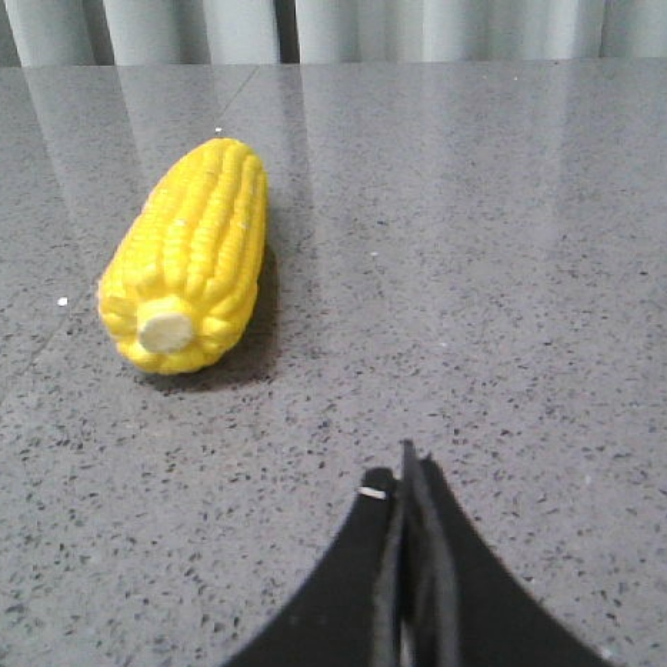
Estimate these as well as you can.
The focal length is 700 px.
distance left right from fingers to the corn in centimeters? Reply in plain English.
In the left-right direction, the corn is displaced from the claw by 7.0cm left.
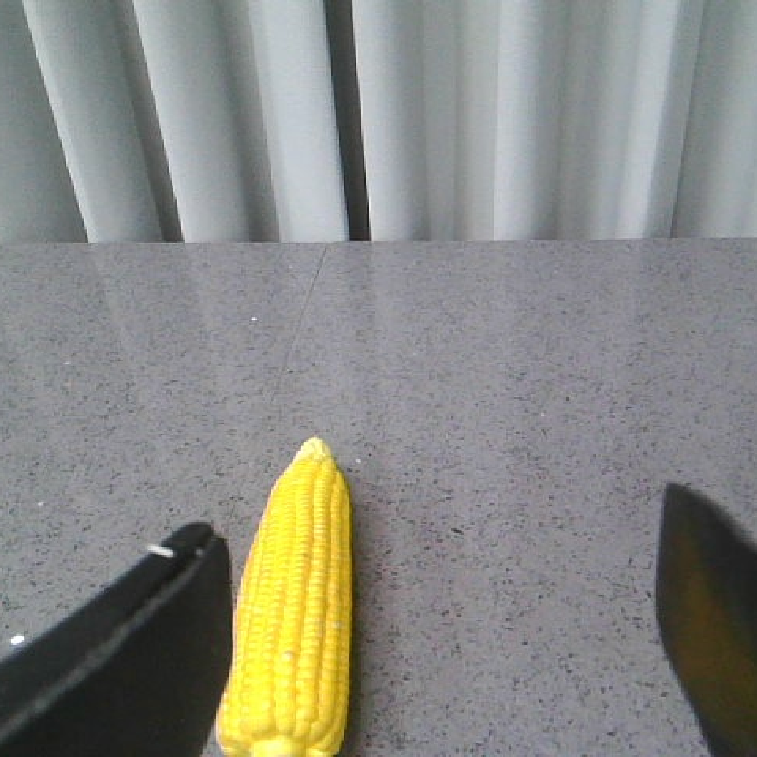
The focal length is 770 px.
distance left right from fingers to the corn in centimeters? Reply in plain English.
In the left-right direction, the corn is displaced from the claw by 5.8cm left.
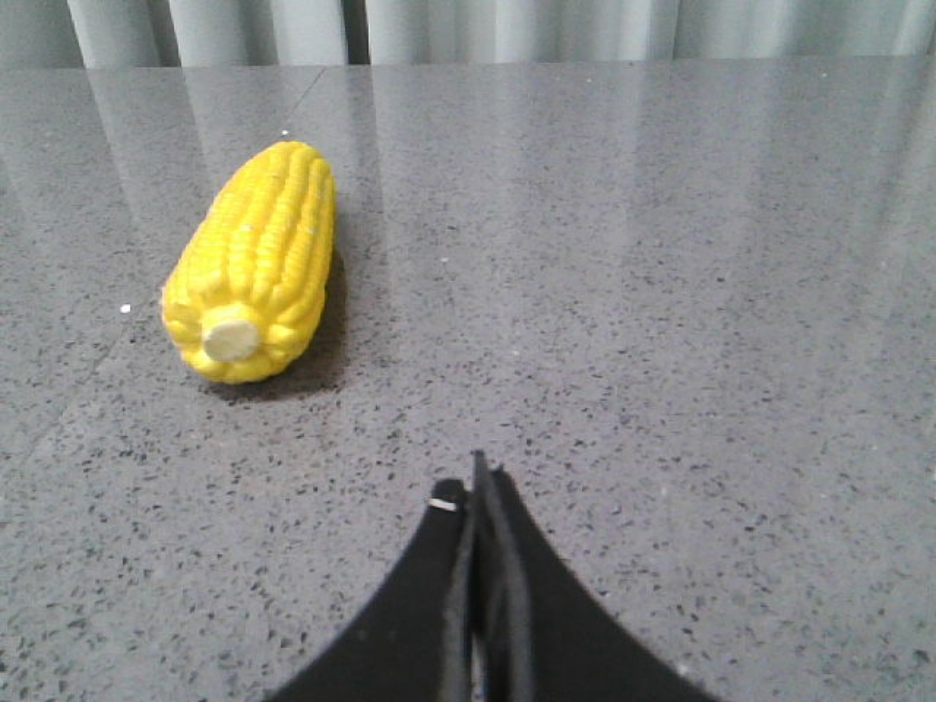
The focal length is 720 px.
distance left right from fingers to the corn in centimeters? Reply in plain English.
In the left-right direction, the corn is displaced from the claw by 7.0cm left.
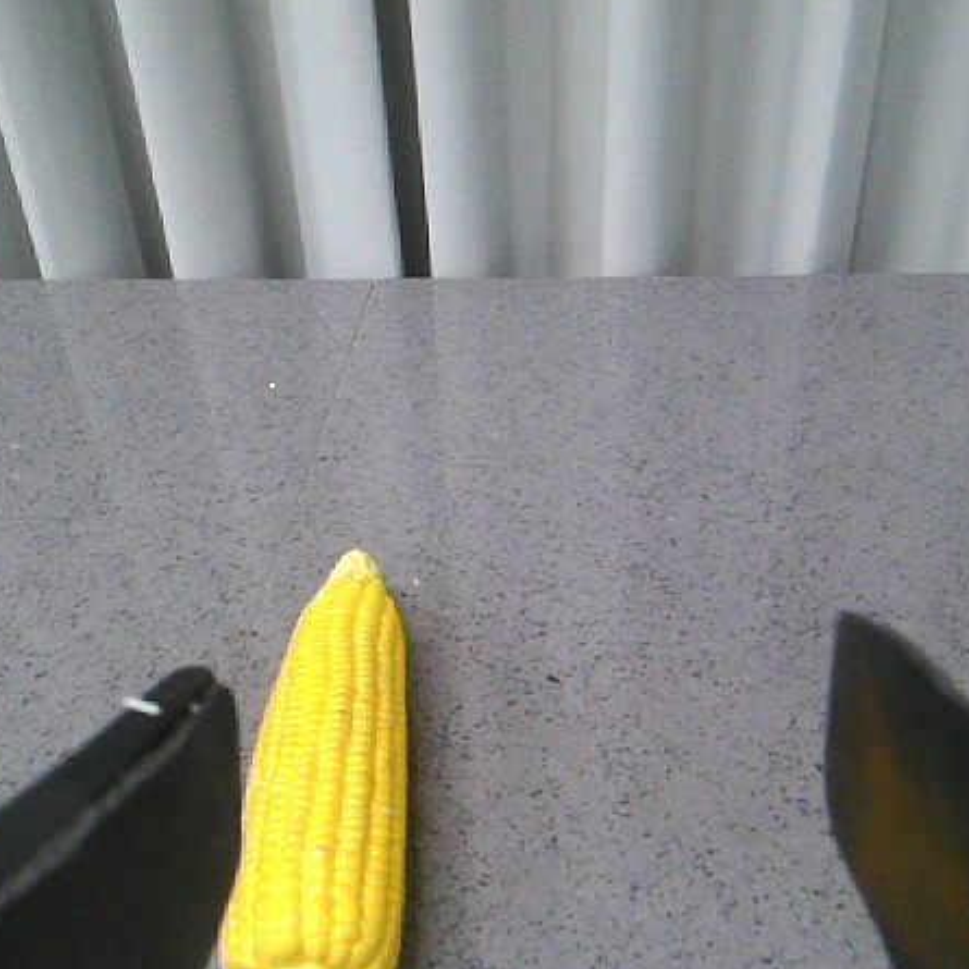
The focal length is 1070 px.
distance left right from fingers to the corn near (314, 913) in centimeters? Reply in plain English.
In the left-right direction, the corn is displaced from the claw by 5.7cm left.
